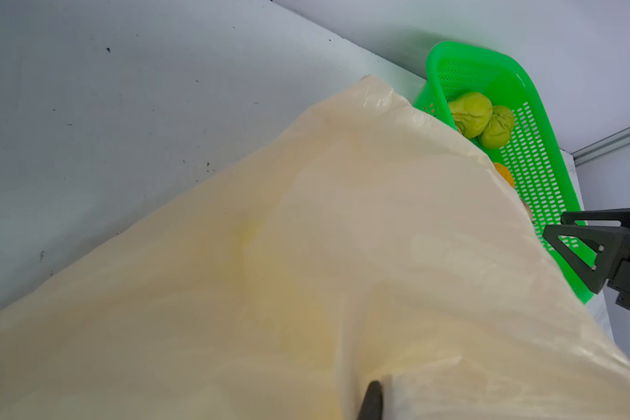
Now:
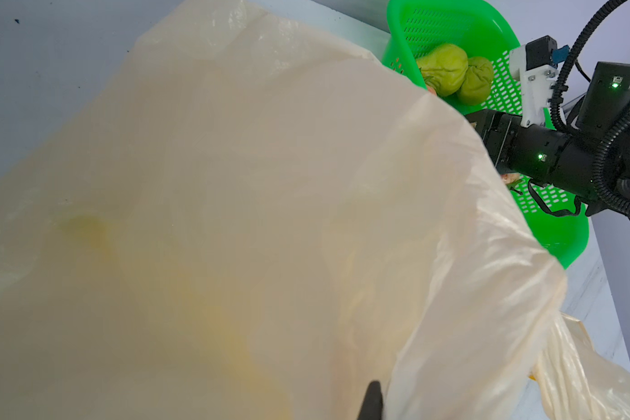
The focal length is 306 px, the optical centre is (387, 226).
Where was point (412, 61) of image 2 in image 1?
[446, 107]
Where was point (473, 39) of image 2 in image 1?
[496, 89]
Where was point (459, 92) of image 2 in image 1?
[481, 136]
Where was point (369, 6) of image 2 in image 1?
[406, 52]
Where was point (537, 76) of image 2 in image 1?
moved
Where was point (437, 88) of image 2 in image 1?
[462, 130]
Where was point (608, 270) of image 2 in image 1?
[610, 315]
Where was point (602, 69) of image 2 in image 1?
moved
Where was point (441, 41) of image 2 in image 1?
[468, 89]
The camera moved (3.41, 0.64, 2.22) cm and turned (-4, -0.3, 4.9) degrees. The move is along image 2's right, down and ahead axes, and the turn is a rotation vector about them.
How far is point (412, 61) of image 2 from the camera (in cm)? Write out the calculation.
In image 1: (446, 107)
Lens distortion: small, but non-square pixels can throw off triangulation
Estimated depth ≈ 32.6 cm
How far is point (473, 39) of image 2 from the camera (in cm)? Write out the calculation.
In image 1: (496, 89)
Lens distortion: small, but non-square pixels can throw off triangulation
Estimated depth ≈ 48.0 cm
